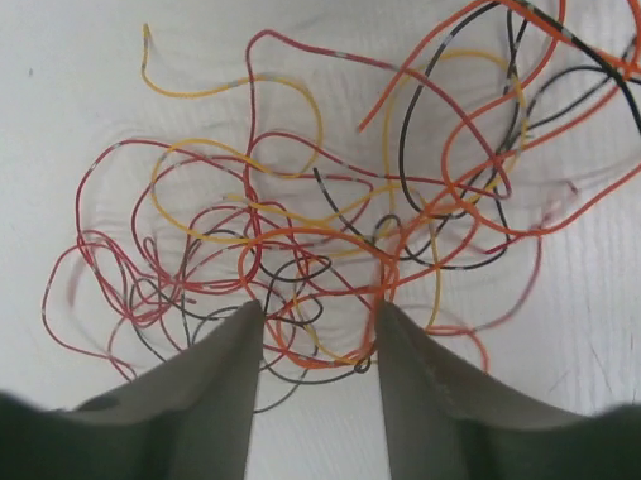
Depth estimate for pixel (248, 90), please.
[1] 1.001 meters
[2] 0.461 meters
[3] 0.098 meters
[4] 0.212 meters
[4]
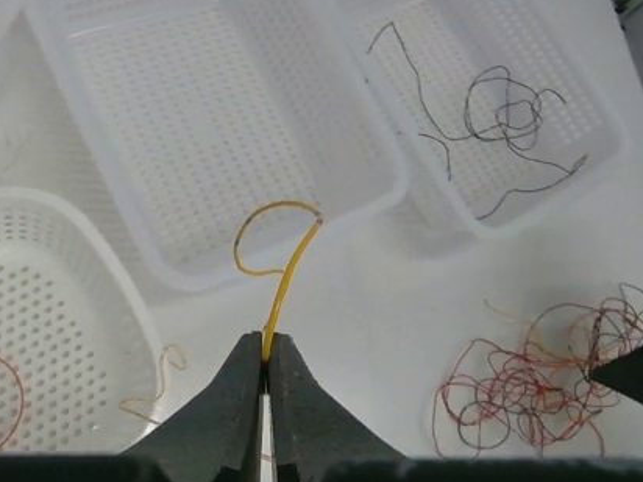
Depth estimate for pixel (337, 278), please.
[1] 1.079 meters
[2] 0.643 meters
[2]
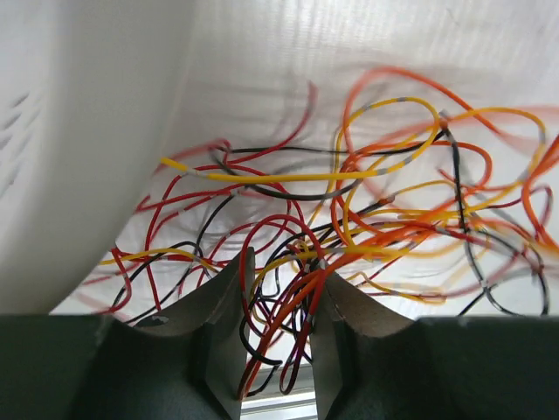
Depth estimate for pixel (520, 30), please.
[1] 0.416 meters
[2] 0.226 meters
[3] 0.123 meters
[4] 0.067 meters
[3]
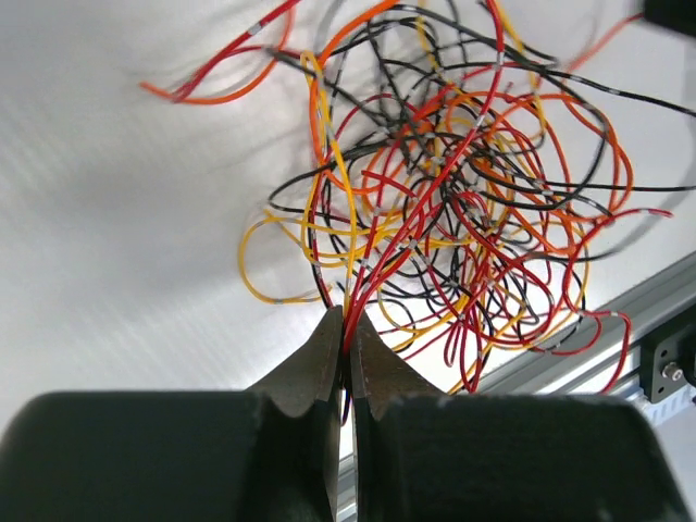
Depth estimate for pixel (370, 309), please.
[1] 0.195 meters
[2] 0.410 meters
[1]
